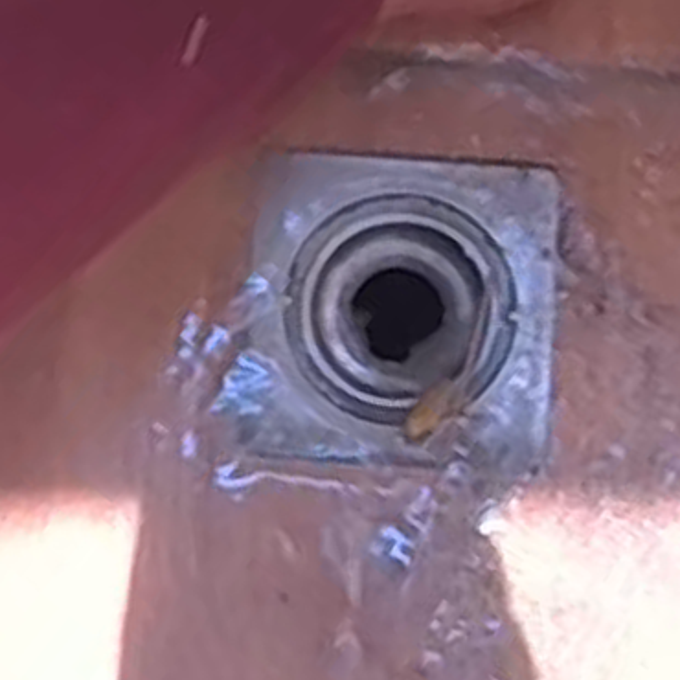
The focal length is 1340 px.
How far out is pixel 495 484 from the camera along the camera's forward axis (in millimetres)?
422

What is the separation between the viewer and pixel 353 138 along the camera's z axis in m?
0.437

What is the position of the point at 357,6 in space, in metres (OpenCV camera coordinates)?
(0.005, -0.089, 0.353)

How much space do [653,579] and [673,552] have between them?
1.1 cm

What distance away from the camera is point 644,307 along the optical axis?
42.9 cm

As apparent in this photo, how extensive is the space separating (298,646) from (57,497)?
8.7 cm

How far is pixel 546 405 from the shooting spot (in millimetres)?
425

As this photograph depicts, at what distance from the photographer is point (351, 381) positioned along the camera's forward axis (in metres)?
0.437

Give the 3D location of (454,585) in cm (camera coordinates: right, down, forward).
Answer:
(3.5, 7.4, 41.6)

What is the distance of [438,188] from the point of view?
1.428 feet

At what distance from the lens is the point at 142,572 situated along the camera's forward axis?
1.367 feet

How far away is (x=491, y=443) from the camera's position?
424 millimetres

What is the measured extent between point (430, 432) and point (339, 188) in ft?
0.277

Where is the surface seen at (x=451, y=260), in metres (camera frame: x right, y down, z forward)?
(0.037, -0.026, 0.441)

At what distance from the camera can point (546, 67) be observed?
0.438m

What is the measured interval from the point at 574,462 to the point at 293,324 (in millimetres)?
98

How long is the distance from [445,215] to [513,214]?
0.022 meters

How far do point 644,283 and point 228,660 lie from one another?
0.572 feet
